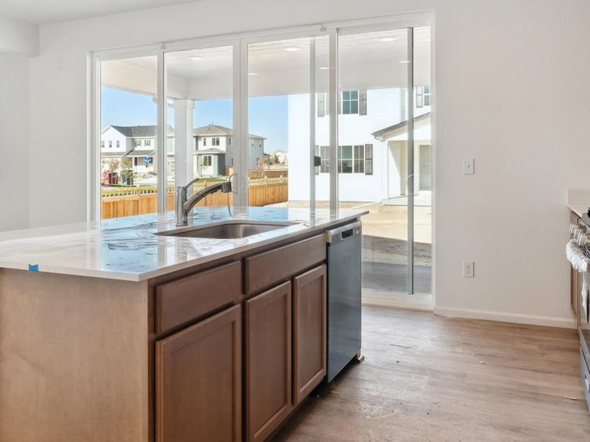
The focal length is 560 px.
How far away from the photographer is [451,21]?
170 inches

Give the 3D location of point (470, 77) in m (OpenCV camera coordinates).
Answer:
(1.32, -1.10, 4.31)

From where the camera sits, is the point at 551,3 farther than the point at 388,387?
Yes

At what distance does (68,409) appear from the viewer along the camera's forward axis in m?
1.69

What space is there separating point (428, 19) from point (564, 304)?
7.72ft

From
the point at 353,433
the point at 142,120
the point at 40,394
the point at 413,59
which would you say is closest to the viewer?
the point at 40,394

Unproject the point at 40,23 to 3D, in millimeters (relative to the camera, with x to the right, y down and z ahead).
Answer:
(-2843, -2202, 5893)

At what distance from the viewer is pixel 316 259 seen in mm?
2776

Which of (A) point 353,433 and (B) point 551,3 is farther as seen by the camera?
(B) point 551,3

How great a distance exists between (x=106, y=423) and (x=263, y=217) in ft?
5.00

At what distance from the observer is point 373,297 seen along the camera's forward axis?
4865 millimetres

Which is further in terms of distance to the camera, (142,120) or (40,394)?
(142,120)

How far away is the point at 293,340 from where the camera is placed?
99.7 inches

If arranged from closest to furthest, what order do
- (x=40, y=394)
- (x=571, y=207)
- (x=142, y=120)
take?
(x=40, y=394) < (x=571, y=207) < (x=142, y=120)

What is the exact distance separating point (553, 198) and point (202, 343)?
3.24 meters

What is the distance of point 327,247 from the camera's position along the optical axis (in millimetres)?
2916

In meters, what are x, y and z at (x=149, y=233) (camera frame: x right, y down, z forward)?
(-0.62, 0.05, 2.36)

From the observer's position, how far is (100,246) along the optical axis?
77.0 inches

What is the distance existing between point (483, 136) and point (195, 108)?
2.68 metres

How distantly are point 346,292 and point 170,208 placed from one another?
306 cm

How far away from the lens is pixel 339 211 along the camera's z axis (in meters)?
3.31

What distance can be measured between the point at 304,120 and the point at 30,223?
140 inches

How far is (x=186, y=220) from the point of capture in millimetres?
2691
